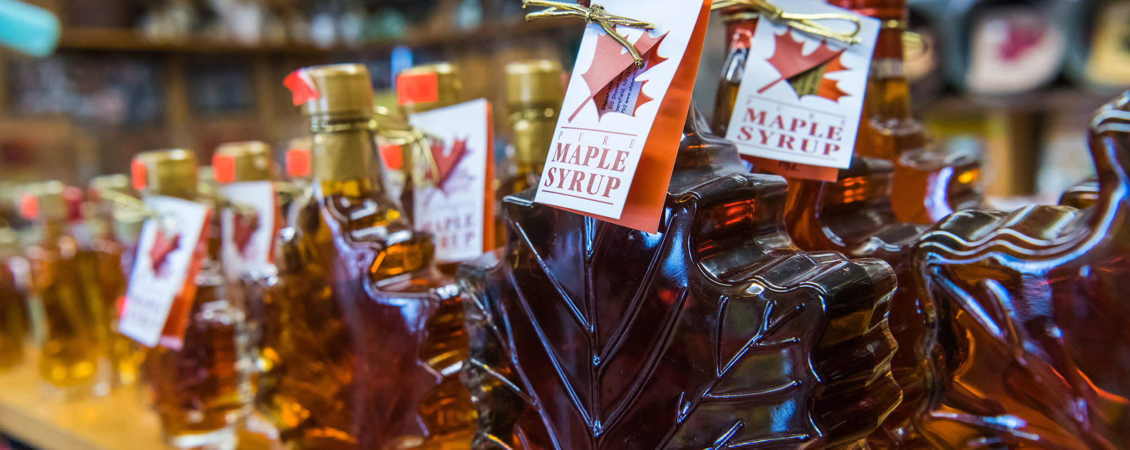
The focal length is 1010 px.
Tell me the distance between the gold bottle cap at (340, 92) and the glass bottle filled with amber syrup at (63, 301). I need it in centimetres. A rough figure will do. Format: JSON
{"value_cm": 40}
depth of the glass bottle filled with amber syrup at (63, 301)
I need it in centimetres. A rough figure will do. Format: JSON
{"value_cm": 70}
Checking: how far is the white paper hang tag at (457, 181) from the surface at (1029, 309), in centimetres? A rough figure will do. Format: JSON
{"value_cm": 24}
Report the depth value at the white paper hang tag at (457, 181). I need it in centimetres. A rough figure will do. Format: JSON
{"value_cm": 45}
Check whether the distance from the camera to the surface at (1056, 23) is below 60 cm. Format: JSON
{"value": false}
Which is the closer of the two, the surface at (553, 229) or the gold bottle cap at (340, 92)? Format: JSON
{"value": "surface at (553, 229)"}
